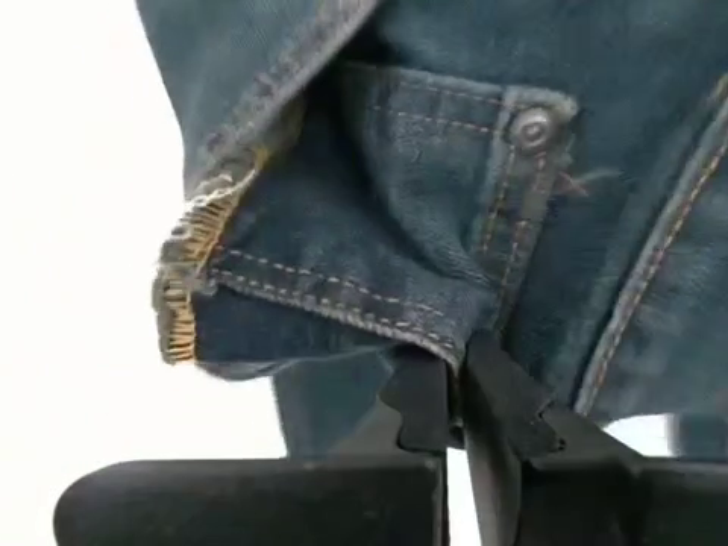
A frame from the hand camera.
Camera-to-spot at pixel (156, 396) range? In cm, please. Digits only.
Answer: 35.5
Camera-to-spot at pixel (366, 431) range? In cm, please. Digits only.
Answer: 6.5
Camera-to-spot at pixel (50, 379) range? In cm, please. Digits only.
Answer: 35.3
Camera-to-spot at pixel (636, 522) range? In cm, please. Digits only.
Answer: 3.5
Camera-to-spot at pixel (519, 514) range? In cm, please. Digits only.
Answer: 6.1
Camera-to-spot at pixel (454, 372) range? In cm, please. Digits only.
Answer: 8.8
